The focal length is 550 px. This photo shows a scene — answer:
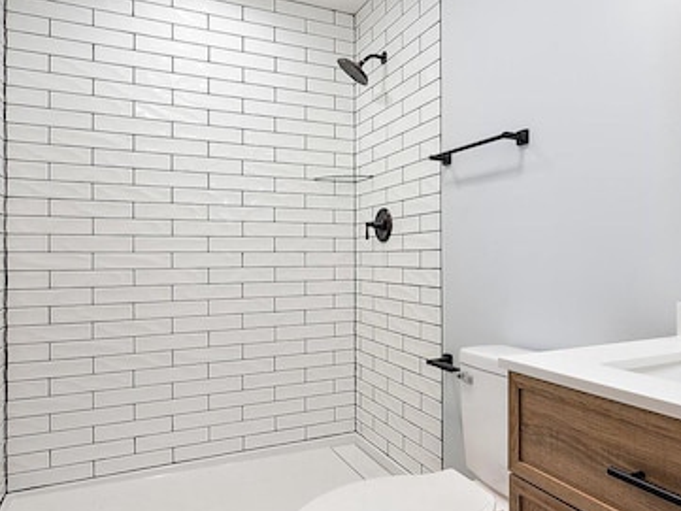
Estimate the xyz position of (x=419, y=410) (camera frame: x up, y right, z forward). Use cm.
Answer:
(-69, 36, 242)

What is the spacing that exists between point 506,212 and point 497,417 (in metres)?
0.70

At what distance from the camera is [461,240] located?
6.96 feet

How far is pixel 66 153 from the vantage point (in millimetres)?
2676

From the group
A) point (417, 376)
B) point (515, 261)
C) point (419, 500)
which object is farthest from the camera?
point (417, 376)

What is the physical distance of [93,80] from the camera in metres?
2.71

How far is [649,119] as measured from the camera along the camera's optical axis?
133 cm

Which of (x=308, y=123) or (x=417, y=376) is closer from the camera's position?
(x=417, y=376)

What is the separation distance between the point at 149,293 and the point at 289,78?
1.34m

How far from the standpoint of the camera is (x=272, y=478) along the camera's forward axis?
2703 millimetres

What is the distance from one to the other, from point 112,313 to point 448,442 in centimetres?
168

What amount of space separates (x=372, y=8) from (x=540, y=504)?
2663mm

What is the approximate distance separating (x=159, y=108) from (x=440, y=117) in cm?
141

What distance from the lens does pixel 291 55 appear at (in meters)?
3.04

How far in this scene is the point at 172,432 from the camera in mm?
2816

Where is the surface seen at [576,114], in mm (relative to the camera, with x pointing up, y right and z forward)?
(414, 695, 1555)

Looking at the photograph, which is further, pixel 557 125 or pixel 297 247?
pixel 297 247

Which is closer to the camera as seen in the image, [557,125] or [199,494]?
[557,125]

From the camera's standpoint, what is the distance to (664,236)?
1287mm

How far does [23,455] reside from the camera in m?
2.60

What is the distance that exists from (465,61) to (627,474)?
1.70 meters

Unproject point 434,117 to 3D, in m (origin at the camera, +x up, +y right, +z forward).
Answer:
(0.58, 0.41, 2.31)

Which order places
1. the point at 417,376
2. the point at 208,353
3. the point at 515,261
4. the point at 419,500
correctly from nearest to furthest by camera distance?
the point at 419,500 < the point at 515,261 < the point at 417,376 < the point at 208,353
